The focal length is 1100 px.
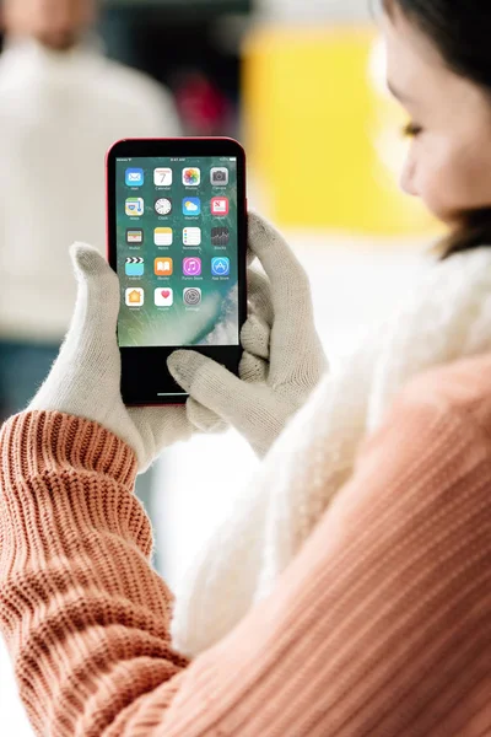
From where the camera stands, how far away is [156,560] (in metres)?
2.06

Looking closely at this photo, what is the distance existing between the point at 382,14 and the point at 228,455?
1805mm

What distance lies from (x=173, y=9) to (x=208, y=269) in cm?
453

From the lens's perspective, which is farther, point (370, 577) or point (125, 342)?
point (125, 342)

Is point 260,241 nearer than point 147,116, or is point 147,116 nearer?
point 260,241

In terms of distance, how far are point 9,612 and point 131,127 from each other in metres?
1.79

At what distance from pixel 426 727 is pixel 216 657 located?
0.10 metres

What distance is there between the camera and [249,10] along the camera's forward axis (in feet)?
16.0

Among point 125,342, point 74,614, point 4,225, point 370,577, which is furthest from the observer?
point 4,225

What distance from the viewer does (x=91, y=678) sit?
1.86ft

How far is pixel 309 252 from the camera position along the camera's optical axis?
14.2ft

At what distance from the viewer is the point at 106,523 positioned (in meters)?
0.67

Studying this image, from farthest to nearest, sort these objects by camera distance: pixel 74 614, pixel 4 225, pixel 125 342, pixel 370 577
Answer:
pixel 4 225
pixel 125 342
pixel 74 614
pixel 370 577

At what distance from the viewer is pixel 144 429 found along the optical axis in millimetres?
827

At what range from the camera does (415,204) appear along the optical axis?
13.4ft

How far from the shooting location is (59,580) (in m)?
0.61

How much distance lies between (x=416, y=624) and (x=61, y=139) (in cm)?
191

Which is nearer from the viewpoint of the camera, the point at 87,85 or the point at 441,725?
the point at 441,725

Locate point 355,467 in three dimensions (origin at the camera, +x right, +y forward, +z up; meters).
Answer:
(0.05, 0.53, -0.05)

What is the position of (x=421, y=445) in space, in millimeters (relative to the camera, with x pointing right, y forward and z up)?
(76, 474, -33)

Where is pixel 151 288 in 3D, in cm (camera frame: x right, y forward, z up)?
(-7, 86, 6)

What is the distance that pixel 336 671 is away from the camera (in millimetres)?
480

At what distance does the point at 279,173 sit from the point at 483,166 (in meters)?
3.97
